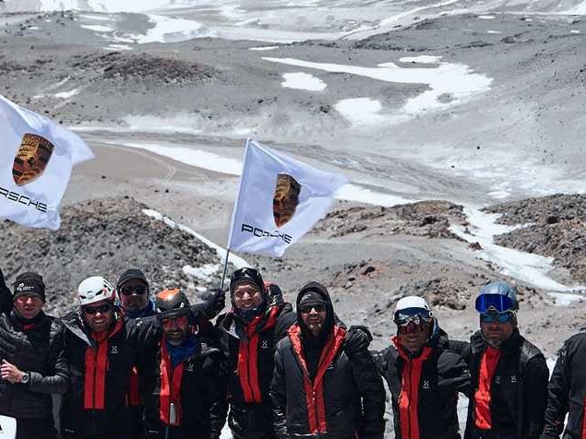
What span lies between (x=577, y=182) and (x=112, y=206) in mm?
20334

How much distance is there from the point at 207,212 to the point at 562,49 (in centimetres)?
2664

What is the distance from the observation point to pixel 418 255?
27044 mm

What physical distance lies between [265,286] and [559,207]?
26.0 meters

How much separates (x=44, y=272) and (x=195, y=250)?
2.44m

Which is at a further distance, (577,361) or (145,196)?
(145,196)

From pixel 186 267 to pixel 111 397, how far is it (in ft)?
52.6

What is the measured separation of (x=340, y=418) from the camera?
8386 millimetres

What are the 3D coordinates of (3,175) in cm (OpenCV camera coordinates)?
(-187, -29, 1057)

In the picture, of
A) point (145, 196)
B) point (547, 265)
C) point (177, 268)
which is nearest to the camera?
point (177, 268)

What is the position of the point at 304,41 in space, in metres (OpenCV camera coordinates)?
(0.46, -7.98, 74.67)

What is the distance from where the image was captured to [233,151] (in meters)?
45.0

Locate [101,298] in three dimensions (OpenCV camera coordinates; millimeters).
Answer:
(-1007, 415, 8640)

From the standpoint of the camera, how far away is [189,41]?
72996mm

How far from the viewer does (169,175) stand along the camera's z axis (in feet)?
130

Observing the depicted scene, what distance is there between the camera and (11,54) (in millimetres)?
61147

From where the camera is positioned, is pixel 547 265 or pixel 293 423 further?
pixel 547 265

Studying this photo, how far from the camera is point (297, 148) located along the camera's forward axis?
1883 inches

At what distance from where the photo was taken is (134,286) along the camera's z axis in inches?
353

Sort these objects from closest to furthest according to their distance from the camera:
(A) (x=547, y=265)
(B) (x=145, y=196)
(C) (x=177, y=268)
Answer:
(C) (x=177, y=268) < (A) (x=547, y=265) < (B) (x=145, y=196)

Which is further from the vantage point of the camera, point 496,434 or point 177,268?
point 177,268

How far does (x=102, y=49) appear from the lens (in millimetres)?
65596

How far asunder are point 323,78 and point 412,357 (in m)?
48.7
